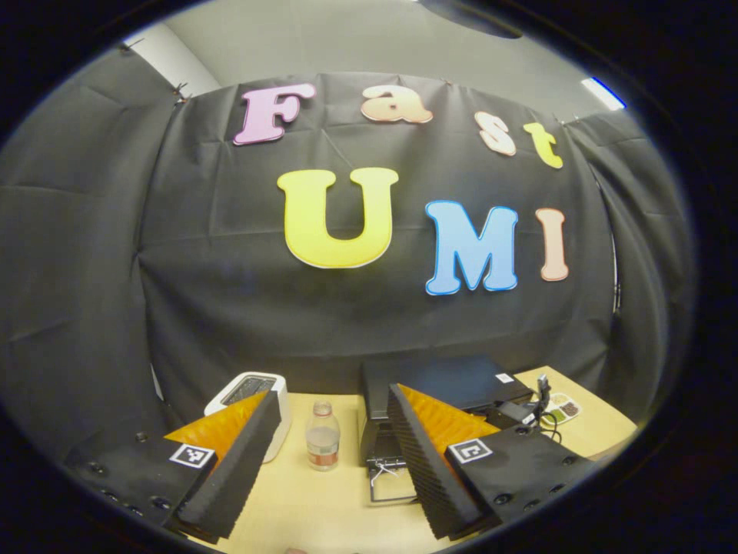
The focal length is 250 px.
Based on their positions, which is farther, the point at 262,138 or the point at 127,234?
the point at 262,138

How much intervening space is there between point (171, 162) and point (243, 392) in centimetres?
84.2

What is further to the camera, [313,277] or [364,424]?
[313,277]

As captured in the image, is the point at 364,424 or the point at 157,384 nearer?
the point at 364,424

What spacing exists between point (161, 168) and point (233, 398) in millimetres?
845

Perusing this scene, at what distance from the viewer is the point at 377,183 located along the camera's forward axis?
0.646m

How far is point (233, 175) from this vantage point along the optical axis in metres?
0.598

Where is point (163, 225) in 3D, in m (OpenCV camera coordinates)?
(-0.625, -0.192, 0.547)

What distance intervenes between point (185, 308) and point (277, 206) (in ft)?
1.462

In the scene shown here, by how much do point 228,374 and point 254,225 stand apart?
529 millimetres

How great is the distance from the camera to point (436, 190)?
67.3 cm

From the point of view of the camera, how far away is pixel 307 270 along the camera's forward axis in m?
0.633

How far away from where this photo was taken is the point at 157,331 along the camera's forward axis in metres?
0.551

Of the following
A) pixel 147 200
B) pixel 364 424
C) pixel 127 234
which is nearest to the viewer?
pixel 364 424

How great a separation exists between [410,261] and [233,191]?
0.561 meters

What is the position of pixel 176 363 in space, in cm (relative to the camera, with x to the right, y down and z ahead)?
(-62.4, 33.2, 58.0)

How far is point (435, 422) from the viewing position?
0.320ft

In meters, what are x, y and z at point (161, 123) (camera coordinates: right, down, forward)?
(-0.741, -0.689, 0.487)

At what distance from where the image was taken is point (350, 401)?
0.651 m

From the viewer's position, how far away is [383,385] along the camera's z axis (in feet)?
1.489

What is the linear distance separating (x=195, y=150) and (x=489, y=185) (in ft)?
3.244

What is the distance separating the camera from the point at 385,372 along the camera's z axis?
0.519 meters

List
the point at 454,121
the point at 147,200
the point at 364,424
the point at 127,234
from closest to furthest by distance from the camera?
the point at 364,424 < the point at 127,234 < the point at 147,200 < the point at 454,121
